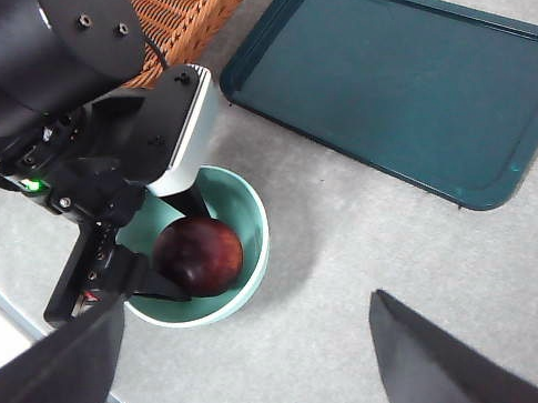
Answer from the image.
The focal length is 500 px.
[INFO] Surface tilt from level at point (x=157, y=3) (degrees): 0
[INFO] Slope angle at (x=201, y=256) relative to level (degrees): 34
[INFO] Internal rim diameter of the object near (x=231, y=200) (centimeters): 10.5
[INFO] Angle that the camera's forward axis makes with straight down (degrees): 27
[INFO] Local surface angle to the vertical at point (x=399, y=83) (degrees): 89
